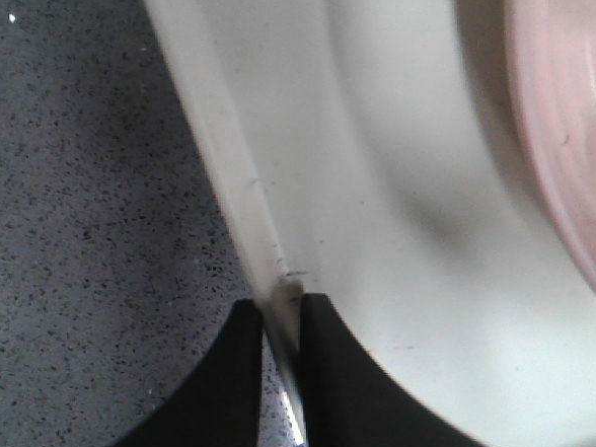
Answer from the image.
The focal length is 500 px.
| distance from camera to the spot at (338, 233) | 14.5cm |
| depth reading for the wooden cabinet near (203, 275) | No wooden cabinet in this image |
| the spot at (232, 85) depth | 13.0cm |
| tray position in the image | (371, 185) |
